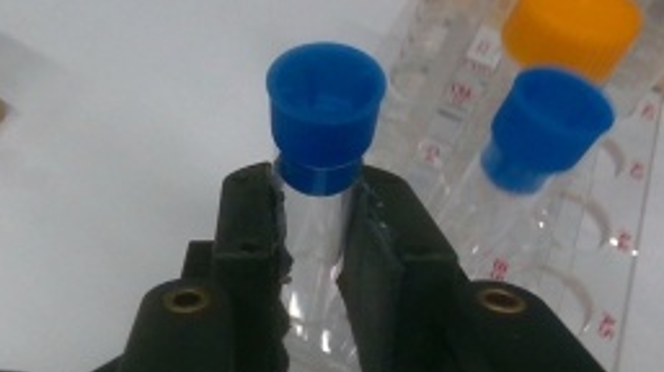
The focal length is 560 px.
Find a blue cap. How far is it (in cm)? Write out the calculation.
Position in the image: (326, 78)
Opposite edges: (325, 45), (325, 195)
Apparent size = 195 - 45 = 150 px
Real size ~ 2.0 cm
Depth = focal length * real size / apparent size = 560 * 2.0 / 150 = 7.5 cm
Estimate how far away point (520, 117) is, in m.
0.09
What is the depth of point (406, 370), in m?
0.08
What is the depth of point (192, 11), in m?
0.28
